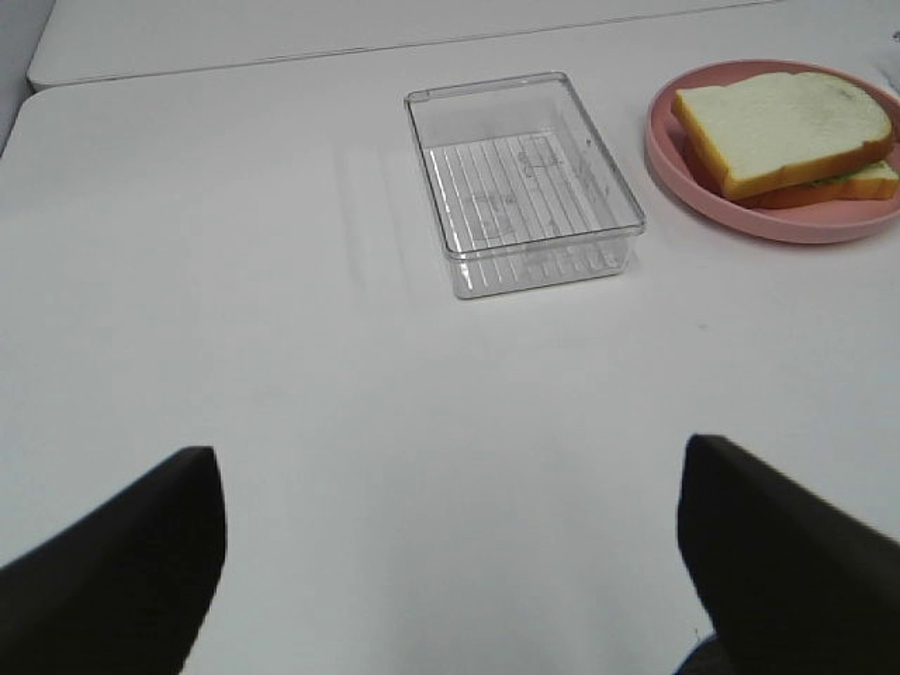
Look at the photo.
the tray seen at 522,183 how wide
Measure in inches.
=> about 5.5 inches
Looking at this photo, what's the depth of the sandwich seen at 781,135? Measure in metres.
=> about 0.504 metres
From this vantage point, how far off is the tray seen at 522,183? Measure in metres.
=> about 0.554 metres
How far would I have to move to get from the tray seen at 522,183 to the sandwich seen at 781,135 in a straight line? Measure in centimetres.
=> about 18.9 centimetres
